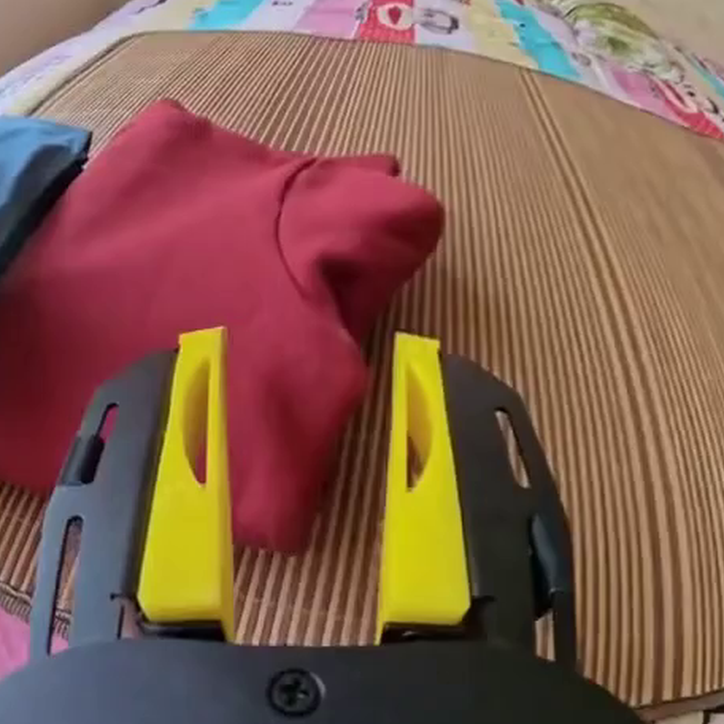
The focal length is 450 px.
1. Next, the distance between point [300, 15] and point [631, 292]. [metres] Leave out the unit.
0.808
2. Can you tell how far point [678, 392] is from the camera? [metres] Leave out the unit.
0.303
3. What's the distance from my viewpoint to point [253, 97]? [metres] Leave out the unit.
0.491
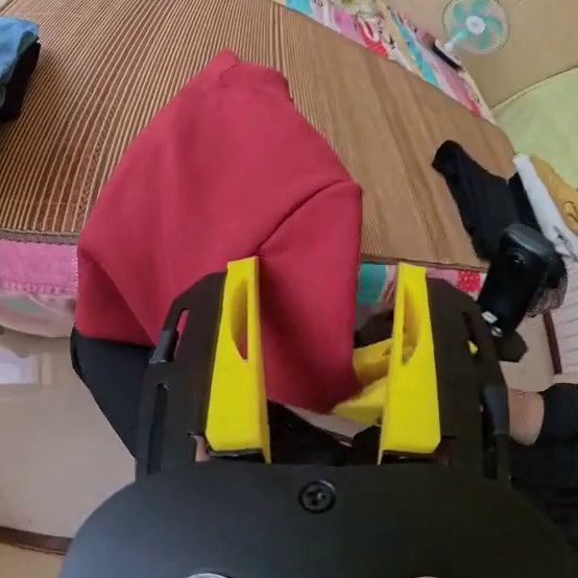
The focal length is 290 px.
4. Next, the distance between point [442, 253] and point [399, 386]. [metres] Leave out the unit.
0.611
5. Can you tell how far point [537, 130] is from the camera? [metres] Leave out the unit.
1.508
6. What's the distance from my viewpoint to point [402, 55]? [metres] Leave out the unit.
0.918
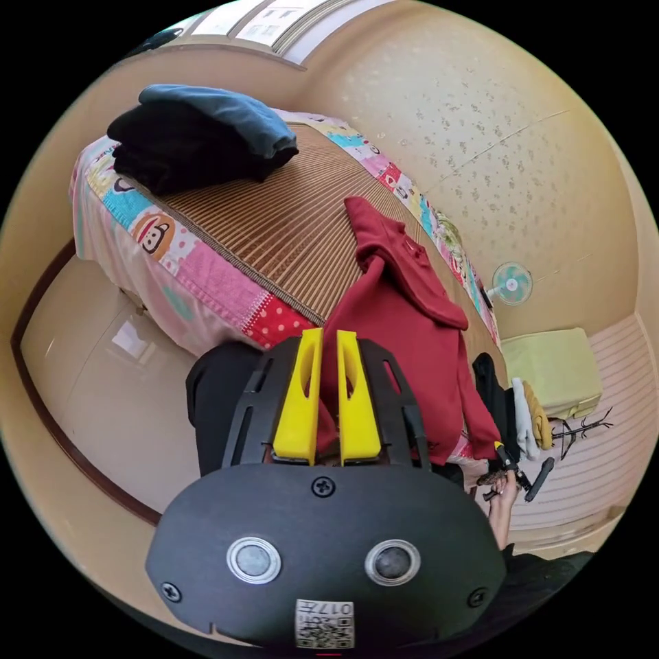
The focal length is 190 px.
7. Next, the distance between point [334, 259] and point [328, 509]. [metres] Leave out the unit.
0.347
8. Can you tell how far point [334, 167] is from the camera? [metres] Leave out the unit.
0.508
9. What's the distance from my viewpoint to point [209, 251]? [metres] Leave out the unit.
0.208
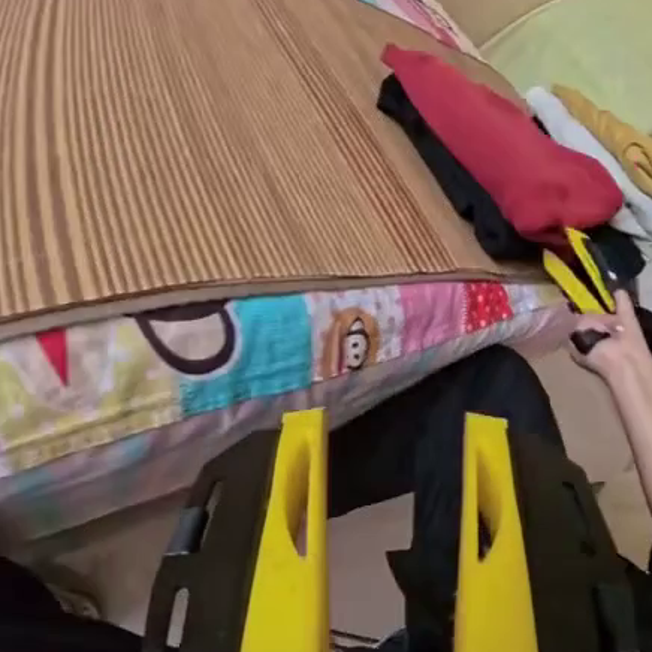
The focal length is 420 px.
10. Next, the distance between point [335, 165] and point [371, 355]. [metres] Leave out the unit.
0.216
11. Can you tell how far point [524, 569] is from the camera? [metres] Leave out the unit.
0.064
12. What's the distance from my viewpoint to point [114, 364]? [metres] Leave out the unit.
0.239
